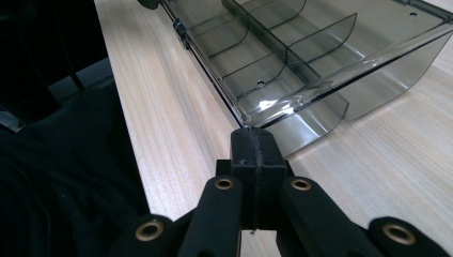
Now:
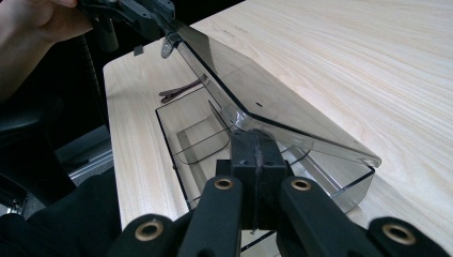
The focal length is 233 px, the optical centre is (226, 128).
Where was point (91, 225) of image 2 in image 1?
[88, 138]
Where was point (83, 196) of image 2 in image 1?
[76, 109]
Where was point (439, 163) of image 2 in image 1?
out of view
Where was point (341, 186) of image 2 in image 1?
[386, 71]
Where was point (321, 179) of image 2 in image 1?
[361, 66]
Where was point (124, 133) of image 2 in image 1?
[118, 36]
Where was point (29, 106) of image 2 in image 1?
out of view
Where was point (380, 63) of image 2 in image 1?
out of view
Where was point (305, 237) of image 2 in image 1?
on the gripper
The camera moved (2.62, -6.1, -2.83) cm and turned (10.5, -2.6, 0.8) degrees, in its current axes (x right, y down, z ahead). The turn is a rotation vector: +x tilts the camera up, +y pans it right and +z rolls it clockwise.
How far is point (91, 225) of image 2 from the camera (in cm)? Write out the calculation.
In image 1: (88, 138)
Lens distortion: small
Corrected for the turn = (88, 138) rotated by (-10.5, 2.6, -0.8) degrees = (99, 183)
Parallax in y = 183 − 225 = -42 px
Pixels from centre = 183 − 128 = 55 px
Depth = (focal length × move down − pixels from centre × move ahead) ÷ parallax = (233 × (-6.1) − 55 × (-2.83)) ÷ (-42) = (-1421.3 − (-155.65)) ÷ (-42) = -1265.65 ÷ (-42) = 30.1 cm
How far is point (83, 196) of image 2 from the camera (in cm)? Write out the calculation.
In image 1: (76, 109)
Lens distortion: small
Corrected for the turn = (76, 109) rotated by (-10.5, 2.6, -0.8) degrees = (90, 154)
Parallax in y = 154 − 196 = -42 px
Pixels from centre = 154 − 128 = 26 px
Depth = (focal length × move down − pixels from centre × move ahead) ÷ parallax = (233 × (-6.1) − 26 × (-2.83)) ÷ (-42) = (-1421.3 − (-73.58)) ÷ (-42) = -1347.72 ÷ (-42) = 32.1 cm
